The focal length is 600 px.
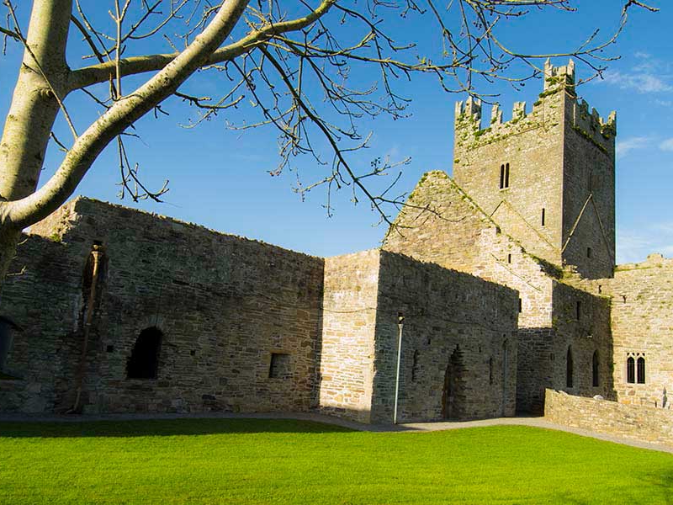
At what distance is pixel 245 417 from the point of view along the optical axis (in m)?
14.9

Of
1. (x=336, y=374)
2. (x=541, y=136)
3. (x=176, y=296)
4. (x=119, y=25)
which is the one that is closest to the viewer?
(x=119, y=25)

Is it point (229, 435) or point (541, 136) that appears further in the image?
point (541, 136)

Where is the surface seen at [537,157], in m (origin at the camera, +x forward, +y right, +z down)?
(35.51, 12.04, -5.65)

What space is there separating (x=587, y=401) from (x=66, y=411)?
16236 millimetres

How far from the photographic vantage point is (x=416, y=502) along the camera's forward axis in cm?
871

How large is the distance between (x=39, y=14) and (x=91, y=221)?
424 inches

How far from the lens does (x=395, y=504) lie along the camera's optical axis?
8.49 meters

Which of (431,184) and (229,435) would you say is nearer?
(229,435)

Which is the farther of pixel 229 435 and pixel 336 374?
pixel 336 374

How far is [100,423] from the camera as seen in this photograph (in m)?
11.8

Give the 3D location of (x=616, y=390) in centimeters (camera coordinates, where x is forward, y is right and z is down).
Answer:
(2851, 1344, 661)

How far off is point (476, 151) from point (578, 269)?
396 inches

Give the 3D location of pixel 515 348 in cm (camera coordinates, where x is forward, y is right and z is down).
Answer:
(2306, 694, 374)

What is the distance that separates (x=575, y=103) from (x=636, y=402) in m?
18.1

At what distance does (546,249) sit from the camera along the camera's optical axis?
1336 inches

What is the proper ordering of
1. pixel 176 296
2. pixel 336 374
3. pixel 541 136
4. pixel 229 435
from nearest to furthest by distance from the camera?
pixel 229 435 → pixel 176 296 → pixel 336 374 → pixel 541 136

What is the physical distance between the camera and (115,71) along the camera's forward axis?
13.0 feet

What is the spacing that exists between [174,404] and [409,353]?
277 inches

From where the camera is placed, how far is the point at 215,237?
1587 cm

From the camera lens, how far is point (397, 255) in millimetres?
17987

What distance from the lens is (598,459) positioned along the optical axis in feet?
46.3

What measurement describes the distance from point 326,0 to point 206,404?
492 inches
